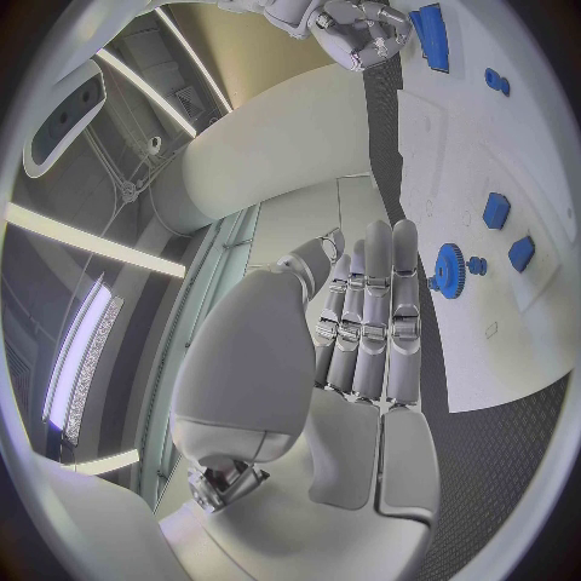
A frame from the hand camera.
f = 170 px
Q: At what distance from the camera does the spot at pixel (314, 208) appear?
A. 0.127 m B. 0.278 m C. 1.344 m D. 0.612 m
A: C. 1.344 m
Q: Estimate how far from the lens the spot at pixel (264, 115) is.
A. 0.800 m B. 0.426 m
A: A. 0.800 m
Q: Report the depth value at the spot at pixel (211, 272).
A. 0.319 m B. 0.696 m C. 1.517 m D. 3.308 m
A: C. 1.517 m
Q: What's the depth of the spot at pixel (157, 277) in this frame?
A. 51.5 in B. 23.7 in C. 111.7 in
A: A. 51.5 in
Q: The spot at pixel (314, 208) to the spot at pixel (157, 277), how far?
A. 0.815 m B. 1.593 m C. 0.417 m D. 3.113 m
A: B. 1.593 m
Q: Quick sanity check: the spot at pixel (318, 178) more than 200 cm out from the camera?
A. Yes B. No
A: B. No
